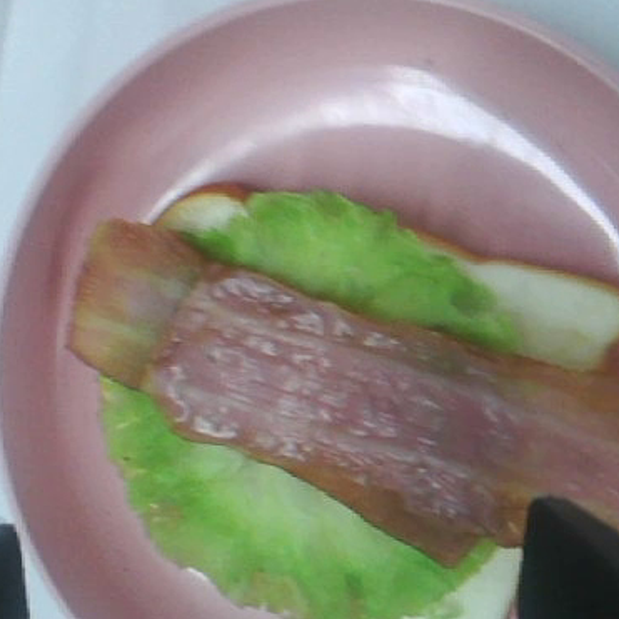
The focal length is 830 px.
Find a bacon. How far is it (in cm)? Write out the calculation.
Location: (436, 434)
Edge pixels: (342, 501), (400, 324)
Size in pixels = sqrt((400 - 342)^2 + (501 - 324)^2) = 186 px
Real size ≈ 4.8 cm
Depth = focal length * real size / size in pixels = 830 * 4.8 / 186 = 21.4 cm
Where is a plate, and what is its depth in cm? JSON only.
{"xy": [421, 102], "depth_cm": 22.8}
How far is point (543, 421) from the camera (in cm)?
19.4
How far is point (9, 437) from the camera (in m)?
0.249
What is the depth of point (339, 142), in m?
0.237
